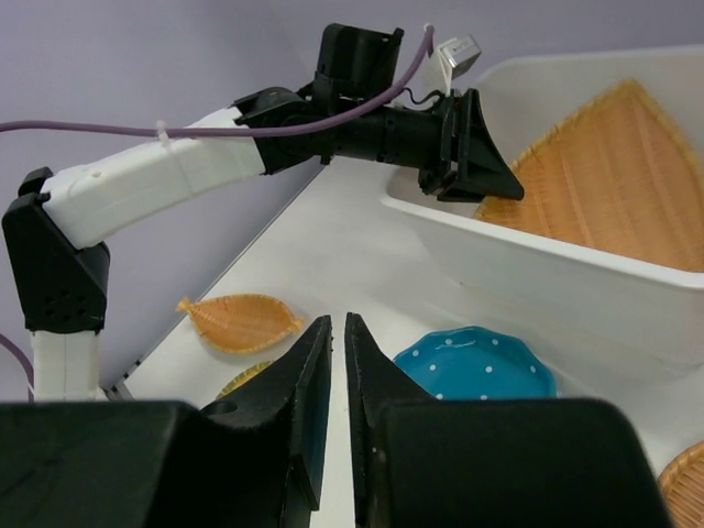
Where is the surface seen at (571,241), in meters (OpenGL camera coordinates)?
(0.206, 0.025, -0.409)

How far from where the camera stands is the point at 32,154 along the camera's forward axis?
0.65 metres

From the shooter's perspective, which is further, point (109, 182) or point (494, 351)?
point (494, 351)

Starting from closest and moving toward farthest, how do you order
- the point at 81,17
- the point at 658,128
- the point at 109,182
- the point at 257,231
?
the point at 109,182 → the point at 658,128 → the point at 81,17 → the point at 257,231

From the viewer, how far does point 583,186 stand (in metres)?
0.43

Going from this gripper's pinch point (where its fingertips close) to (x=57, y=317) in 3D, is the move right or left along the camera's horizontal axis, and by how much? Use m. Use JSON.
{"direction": "left", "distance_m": 0.254}

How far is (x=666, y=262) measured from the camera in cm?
35.8

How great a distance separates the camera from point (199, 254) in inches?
34.05

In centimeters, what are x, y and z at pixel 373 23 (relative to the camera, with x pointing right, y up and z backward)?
(3.2, 40.7, -72.0)

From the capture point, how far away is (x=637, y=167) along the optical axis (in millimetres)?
416

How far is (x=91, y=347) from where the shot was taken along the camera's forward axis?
16.35 inches

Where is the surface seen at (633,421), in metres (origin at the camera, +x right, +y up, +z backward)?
(0.244, -0.135, -0.376)

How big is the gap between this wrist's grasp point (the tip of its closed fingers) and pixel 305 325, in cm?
50.5

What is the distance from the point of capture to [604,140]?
44.1cm

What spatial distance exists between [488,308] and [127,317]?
64.7cm

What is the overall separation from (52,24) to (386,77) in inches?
22.11

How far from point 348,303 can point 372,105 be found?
0.32 metres

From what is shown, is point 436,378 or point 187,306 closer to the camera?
point 436,378

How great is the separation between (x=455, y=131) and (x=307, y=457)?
39.7 cm

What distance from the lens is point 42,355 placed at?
399mm

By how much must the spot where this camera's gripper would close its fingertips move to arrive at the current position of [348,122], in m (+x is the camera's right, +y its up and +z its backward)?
(0.000, 0.148, -0.236)

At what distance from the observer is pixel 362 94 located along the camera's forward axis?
38.8cm

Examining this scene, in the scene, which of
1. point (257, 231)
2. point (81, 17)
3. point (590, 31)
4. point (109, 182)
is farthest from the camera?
point (257, 231)

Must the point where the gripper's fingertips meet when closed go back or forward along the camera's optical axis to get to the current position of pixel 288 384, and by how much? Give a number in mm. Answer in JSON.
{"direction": "back", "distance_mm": 63}

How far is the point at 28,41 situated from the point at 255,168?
500 mm

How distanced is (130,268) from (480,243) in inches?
25.34
